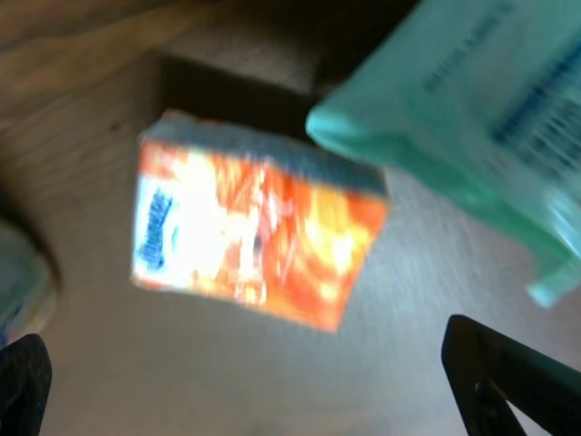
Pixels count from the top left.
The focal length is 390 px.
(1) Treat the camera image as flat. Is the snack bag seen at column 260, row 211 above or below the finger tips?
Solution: above
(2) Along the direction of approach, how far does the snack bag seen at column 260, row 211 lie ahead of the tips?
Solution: approximately 0.027 m
